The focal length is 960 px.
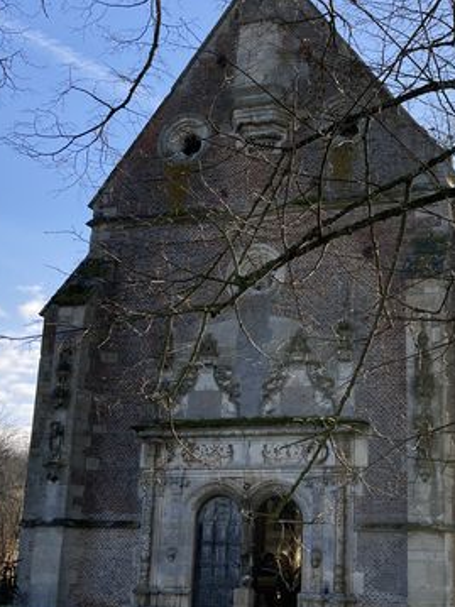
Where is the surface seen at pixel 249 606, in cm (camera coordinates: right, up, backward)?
(45, -592, -1916)

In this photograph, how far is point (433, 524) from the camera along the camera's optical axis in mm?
17508

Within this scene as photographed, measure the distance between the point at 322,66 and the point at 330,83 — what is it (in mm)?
386

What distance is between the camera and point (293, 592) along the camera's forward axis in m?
20.0

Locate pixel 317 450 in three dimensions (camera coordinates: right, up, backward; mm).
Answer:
(408, -665, -4378)

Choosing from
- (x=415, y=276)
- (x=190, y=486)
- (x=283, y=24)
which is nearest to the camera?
(x=283, y=24)

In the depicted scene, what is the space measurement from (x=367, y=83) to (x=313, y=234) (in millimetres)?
825

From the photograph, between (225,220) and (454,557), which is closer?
(225,220)

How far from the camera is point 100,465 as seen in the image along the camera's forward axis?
20.9 m

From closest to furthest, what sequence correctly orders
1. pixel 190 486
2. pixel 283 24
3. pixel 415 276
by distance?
pixel 283 24, pixel 415 276, pixel 190 486

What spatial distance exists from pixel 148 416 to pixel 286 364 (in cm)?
334

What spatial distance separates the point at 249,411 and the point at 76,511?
4.12 metres

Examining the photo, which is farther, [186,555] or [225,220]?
[186,555]

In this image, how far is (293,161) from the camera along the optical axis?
494cm

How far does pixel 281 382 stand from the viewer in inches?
783

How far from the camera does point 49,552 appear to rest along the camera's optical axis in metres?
19.9

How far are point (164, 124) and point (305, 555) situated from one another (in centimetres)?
1018

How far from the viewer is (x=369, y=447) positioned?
62.2 ft

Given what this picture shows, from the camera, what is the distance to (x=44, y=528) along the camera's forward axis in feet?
65.8

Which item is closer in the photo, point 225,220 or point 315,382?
point 225,220

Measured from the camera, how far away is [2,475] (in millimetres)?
60287

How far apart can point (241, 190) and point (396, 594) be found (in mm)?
8666

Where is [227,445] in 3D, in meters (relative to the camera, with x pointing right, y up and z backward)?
(0.02, -2.91, -20.02)
